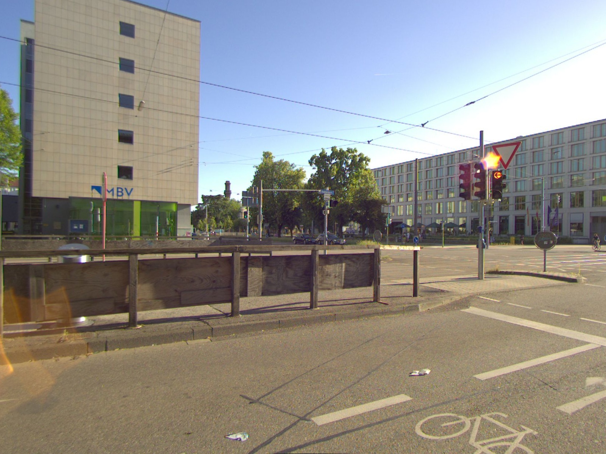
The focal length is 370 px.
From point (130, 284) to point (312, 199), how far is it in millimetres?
65611

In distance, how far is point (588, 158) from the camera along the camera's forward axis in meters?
71.5

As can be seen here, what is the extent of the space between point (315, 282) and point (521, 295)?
210 inches

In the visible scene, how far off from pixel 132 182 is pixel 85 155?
4.48 meters

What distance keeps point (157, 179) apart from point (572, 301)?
36503 mm

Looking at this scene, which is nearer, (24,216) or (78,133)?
(78,133)

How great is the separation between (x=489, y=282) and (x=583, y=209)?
7964 cm

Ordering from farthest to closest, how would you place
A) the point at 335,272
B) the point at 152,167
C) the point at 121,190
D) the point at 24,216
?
the point at 24,216 > the point at 152,167 > the point at 121,190 > the point at 335,272

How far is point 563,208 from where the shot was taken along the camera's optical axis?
246 feet

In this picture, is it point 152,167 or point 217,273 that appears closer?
point 217,273

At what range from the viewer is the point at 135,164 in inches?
1443

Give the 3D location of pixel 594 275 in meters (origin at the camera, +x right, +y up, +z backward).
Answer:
(9.59, -1.56, -12.02)

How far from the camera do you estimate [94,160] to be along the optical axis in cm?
3495

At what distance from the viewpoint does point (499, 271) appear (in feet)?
42.7

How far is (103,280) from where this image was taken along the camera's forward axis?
4951 mm

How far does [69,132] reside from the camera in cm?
3407

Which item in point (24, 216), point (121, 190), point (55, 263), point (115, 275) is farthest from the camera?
point (24, 216)

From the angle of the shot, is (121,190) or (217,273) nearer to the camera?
(217,273)

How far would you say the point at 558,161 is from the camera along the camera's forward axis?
76515 mm

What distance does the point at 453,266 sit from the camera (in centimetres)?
1516

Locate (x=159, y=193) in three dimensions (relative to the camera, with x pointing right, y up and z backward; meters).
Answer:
(-14.34, 3.18, -37.68)

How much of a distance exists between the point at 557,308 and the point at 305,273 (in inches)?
199

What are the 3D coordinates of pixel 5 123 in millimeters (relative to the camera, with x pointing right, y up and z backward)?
(-22117, 7414, -28334)
